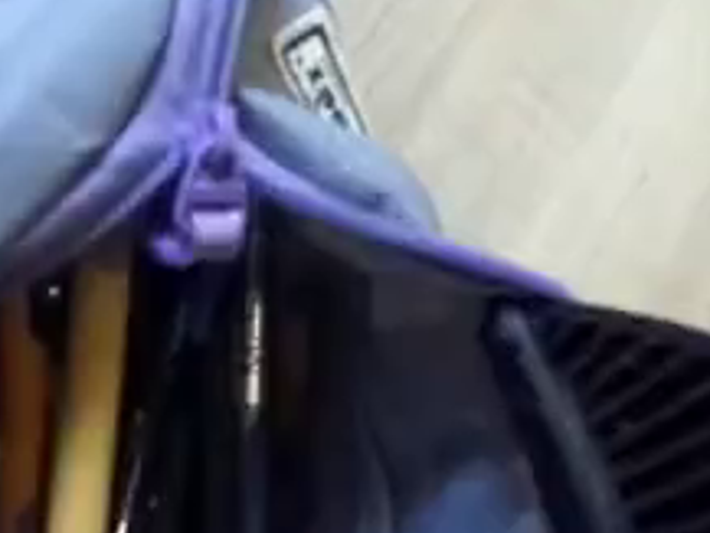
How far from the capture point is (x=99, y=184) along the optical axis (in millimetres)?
175

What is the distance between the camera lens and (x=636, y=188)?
0.348m

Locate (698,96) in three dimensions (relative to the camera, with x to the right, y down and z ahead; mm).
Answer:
(99, -50, 364)

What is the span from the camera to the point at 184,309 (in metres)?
0.190

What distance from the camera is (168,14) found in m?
0.181

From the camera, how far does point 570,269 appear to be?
0.332m

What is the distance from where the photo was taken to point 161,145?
0.584 feet

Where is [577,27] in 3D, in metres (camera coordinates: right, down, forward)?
(0.060, -0.065, 0.336)

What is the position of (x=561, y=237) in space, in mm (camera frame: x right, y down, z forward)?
(54, -8, 331)

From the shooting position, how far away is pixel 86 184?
0.174 meters

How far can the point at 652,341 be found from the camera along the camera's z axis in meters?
0.180

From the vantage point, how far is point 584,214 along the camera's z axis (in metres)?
0.336
